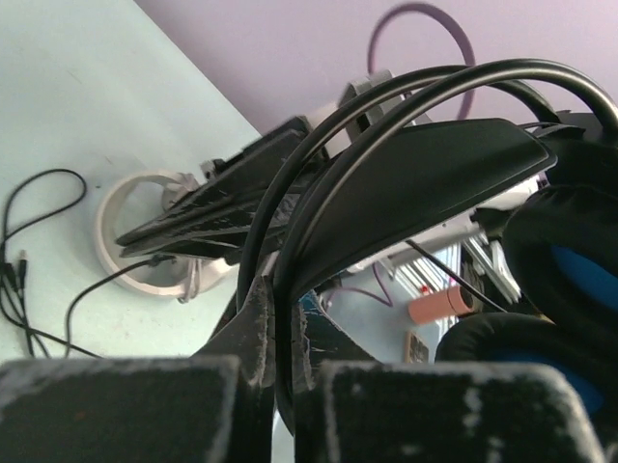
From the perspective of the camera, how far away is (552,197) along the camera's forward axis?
19.2 cm

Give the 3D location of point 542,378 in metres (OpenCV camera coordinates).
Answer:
(0.019, 0.012, 0.035)

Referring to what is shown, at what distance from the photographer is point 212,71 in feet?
2.790

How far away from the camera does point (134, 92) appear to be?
2.194 feet

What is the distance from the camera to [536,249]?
0.690 feet

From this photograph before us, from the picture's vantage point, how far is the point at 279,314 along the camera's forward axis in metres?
0.103

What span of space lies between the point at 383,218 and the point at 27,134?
0.560 metres

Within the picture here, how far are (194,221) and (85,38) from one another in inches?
22.66

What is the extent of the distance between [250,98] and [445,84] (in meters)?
0.800

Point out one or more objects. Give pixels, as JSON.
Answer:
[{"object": "white headphones", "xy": [121, 227]}]

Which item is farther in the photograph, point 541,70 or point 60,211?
point 60,211

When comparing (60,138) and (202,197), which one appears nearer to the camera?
(202,197)

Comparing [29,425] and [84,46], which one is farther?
[84,46]

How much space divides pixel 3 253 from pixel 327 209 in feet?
1.519

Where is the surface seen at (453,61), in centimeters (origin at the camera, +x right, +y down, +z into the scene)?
(25.1, -29.8, 73.4)

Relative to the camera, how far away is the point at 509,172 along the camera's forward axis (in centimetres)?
12.4

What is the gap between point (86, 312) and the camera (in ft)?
1.576

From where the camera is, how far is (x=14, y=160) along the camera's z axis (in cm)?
48.9
